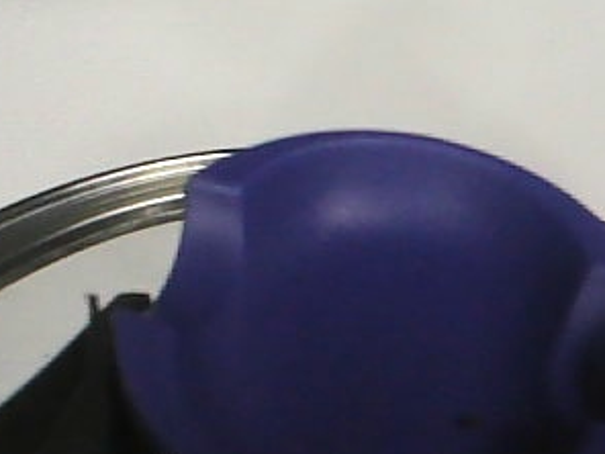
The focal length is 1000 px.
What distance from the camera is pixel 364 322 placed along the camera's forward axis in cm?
12.6

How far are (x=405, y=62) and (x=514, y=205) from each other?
20.0 centimetres

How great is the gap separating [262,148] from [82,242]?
0.063 meters

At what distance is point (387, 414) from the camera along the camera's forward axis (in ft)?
0.388

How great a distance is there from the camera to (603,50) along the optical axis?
1.117 feet

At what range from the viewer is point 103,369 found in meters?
0.098

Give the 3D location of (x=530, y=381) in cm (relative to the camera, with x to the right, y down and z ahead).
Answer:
(2.6, 1.8, 11.8)

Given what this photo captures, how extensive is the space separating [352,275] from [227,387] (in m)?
0.024

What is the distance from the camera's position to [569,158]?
0.364 meters

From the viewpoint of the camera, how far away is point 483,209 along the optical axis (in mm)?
133

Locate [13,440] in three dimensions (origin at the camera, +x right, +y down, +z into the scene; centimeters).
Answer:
(-2.3, 1.6, 8.6)

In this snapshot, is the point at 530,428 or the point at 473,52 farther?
the point at 473,52

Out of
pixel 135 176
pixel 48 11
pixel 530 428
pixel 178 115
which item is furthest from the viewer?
pixel 178 115

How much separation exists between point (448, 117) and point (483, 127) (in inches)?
0.58

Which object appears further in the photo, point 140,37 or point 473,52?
point 473,52

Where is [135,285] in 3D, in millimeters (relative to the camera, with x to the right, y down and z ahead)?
(-29, 10, 184)

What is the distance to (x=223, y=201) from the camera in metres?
0.126

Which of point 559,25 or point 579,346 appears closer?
point 579,346

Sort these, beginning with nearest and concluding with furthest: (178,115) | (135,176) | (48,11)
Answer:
(135,176) < (48,11) < (178,115)

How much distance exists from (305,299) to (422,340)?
0.049ft

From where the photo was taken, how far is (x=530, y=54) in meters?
0.334

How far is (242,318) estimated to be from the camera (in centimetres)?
12.1

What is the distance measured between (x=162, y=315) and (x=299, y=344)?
0.018 meters
